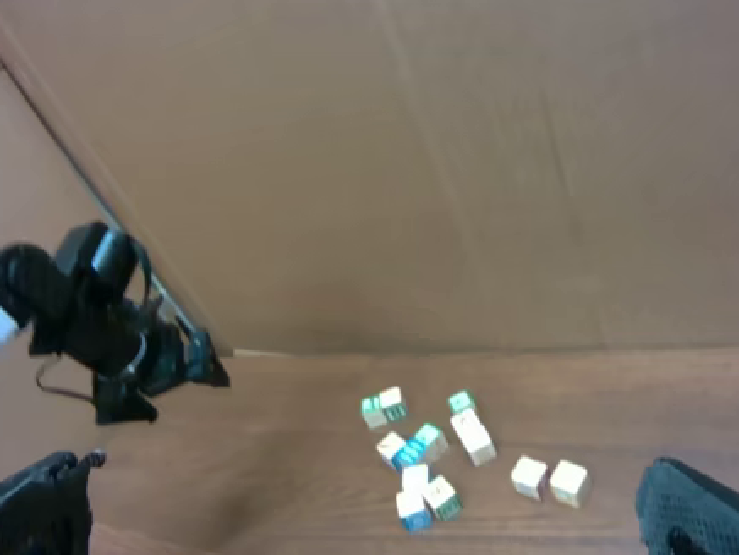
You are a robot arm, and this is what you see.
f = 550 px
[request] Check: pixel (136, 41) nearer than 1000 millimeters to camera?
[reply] Yes
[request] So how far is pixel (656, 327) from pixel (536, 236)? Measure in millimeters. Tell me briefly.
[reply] Roughly 193 millimeters in a straight line.
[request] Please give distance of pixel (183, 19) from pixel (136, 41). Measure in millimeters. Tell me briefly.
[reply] 108 millimeters
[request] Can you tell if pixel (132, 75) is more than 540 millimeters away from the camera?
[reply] Yes
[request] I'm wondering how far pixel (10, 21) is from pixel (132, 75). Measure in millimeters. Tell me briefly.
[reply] roughly 244 millimeters
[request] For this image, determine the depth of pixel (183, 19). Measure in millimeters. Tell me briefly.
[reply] 720 millimeters.
